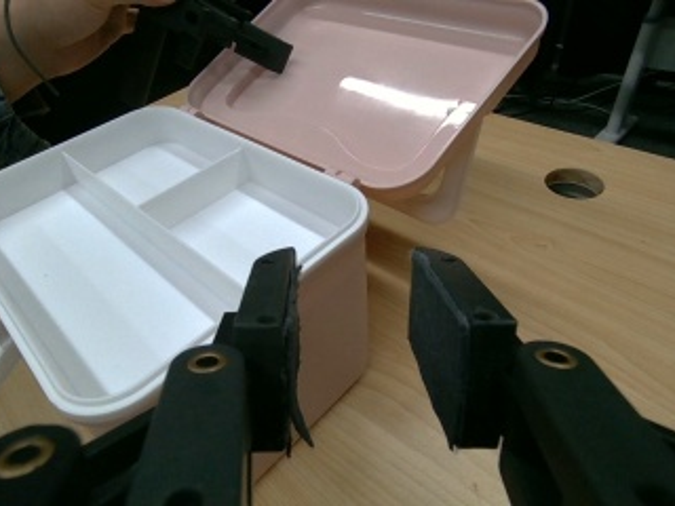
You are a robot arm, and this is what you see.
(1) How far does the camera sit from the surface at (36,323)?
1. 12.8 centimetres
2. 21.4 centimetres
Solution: 2.
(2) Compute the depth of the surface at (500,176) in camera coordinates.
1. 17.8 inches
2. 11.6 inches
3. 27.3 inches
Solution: 1.
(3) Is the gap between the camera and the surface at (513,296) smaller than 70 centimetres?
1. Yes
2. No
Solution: 1.
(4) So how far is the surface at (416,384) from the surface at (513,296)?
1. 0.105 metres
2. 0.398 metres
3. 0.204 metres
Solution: 1.
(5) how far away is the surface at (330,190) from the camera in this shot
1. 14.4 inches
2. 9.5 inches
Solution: 2.
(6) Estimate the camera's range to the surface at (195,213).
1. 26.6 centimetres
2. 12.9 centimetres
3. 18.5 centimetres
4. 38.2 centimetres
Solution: 1.
